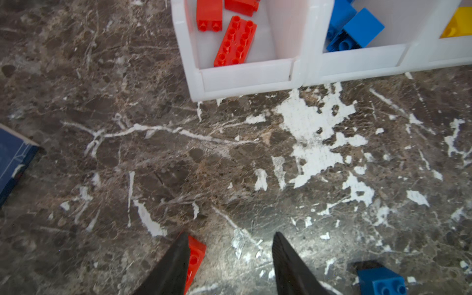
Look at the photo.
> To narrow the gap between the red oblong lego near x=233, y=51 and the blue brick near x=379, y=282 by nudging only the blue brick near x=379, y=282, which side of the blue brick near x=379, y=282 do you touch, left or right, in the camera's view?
Right.
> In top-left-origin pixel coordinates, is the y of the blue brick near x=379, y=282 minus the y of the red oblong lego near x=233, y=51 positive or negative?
Positive.
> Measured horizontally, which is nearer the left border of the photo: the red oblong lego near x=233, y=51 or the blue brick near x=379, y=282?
The red oblong lego.
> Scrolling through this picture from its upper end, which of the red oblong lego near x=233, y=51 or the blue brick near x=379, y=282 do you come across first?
The red oblong lego.
